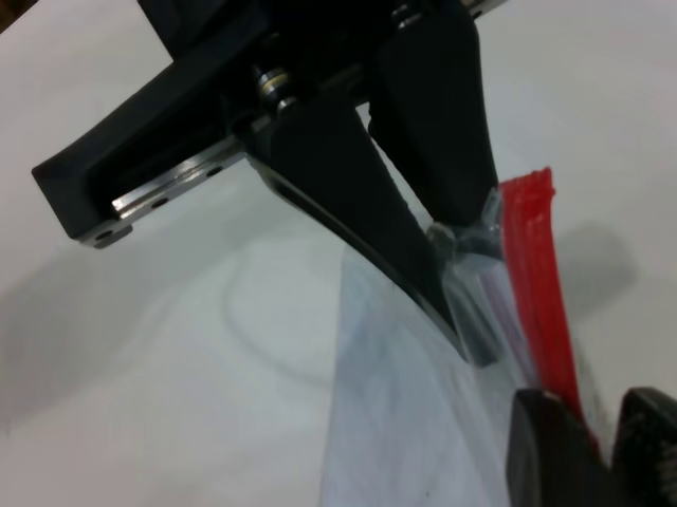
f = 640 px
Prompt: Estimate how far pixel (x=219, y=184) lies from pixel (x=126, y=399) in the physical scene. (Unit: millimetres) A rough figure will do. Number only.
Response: 158

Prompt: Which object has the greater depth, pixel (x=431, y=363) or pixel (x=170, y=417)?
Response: pixel (x=170, y=417)

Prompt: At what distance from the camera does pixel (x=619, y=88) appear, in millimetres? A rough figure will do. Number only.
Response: 372

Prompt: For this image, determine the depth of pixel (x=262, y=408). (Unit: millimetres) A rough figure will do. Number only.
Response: 367

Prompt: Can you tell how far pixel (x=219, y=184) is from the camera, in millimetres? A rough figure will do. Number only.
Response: 457

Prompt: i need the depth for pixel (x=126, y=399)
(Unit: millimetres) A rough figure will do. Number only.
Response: 405

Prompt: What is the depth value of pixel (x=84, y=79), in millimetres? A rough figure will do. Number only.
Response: 572

